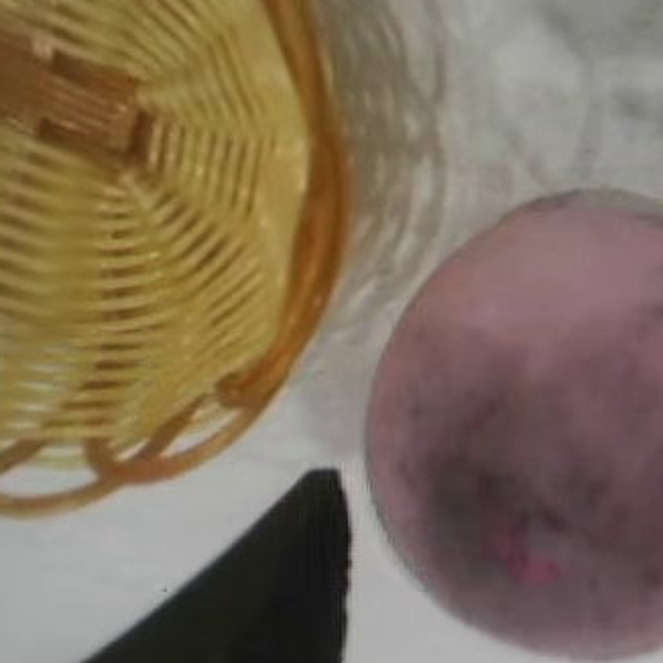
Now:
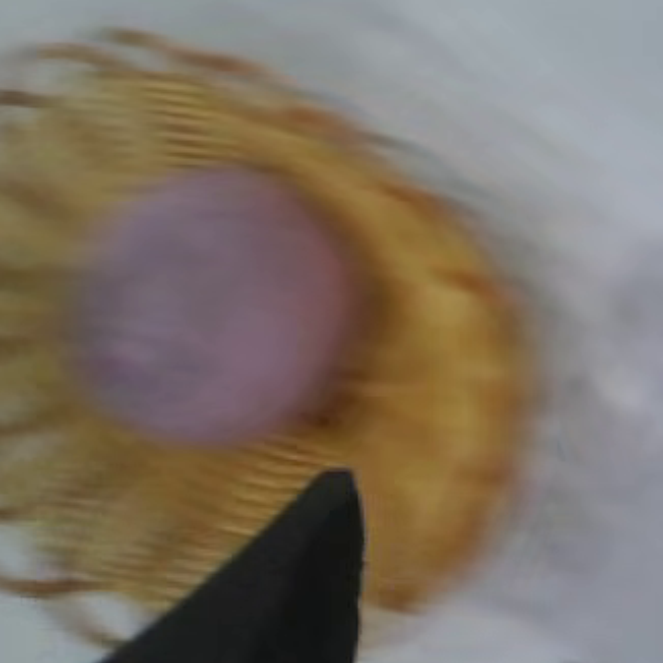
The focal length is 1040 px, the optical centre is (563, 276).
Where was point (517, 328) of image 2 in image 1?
[358, 15]
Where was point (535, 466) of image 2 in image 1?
[412, 205]
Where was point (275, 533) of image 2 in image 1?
on the gripper
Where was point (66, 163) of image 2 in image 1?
out of view
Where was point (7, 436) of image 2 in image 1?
out of view
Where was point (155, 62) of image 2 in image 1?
out of view
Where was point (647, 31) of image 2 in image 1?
out of view
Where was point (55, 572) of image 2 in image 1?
out of view
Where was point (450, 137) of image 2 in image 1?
out of view
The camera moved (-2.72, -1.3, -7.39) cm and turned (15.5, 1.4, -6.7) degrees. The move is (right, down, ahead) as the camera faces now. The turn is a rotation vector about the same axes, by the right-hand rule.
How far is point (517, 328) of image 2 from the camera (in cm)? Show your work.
In image 1: (358, 15)
Lens distortion: small
With the camera's turn undone = (358, 15) rotated by (-15.5, -1.4, 6.7) degrees = (353, 278)
Parallax in x = 353 - 517 = -164 px
Pixels from centre = 353 - 563 = -210 px
Depth = (focal length * move right - pixels from centre * move ahead) / parallax = (1040 * (-2.72) - (-210) * (-7.39)) / (-164) = (-2828.8 - 1551.9) / (-164) = -4380.7 / (-164) = 26.7 cm
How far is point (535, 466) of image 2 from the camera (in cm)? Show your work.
In image 1: (412, 205)
Lens distortion: small
With the camera's turn undone = (412, 205) rotated by (-15.5, -1.4, 6.7) degrees = (376, 470)
Parallax in x = 376 - 535 = -159 px
Pixels from centre = 376 - 563 = -187 px
Depth = (focal length * move right - pixels from centre * move ahead) / parallax = (1040 * (-2.72) - (-187) * (-7.39)) / (-159) = (-2828.8 - 1381.93) / (-159) = -4210.73 / (-159) = 26.5 cm
